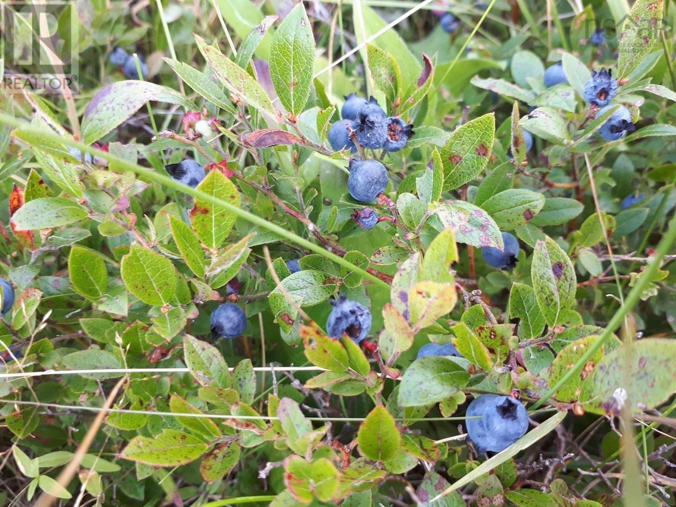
The longest side of the cluster of blueberries seen at <598, 98> is approximately 2 cm.
The camera depth at the cluster of blueberries seen at <598, 98> is 16 cm.
In this image, the depth of the leaf with brown spot seen at <268, 138> is roughly 14 cm.
In this image, the depth of the blueberry seen at <495, 422> is roughly 13 cm.
